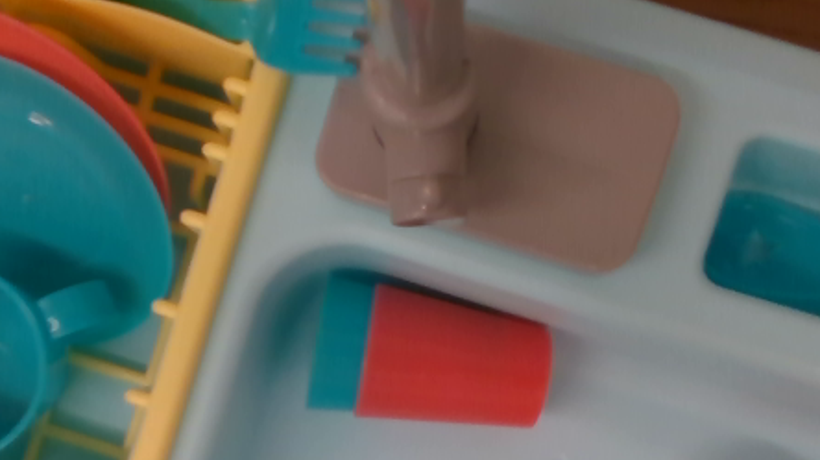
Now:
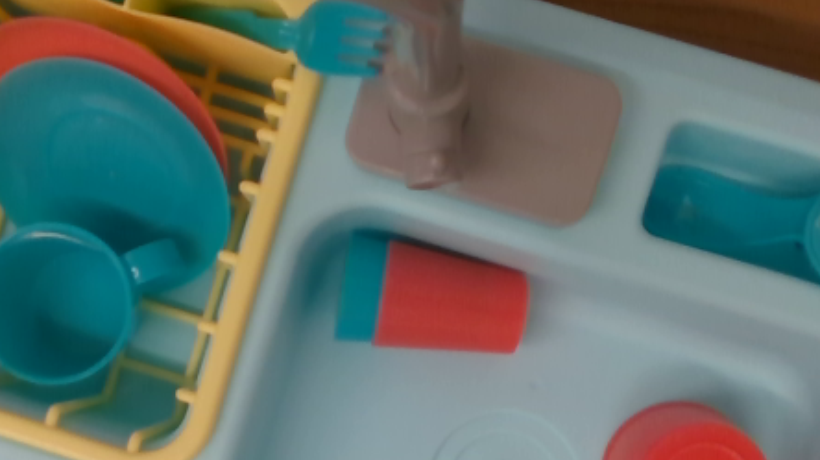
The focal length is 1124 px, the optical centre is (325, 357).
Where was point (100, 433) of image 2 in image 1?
out of view
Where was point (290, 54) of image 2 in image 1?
[246, 46]
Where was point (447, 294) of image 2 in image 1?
[449, 353]
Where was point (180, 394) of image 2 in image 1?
out of view
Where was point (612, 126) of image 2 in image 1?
[666, 143]
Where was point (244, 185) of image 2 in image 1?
[187, 216]
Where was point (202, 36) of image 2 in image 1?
[134, 22]
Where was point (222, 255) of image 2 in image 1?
[158, 306]
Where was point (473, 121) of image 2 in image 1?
[483, 135]
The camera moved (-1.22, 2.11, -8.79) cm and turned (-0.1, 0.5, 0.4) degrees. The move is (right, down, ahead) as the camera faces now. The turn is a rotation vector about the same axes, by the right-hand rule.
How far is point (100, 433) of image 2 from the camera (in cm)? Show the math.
Same point in image 1: out of view, so can't triangulate
Depth ≈ 39.8 cm
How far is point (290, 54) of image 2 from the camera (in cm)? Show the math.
Same point in image 1: (246, 46)
Lens distortion: small
Corrected for the turn = (246, 46) rotated by (0.1, -0.5, -0.4) degrees = (234, 44)
Shift in x = 234 − 290 = -56 px
Pixels from centre = 234 − 325 = -91 px
Depth = (focal length × move right − pixels from centre × move ahead) / shift = (1124 × (-1.22) − (-91) × (-8.79)) / (-56) = (-1371.28 − 799.89) / (-56) = -2171.17 / (-56) = 38.8 cm
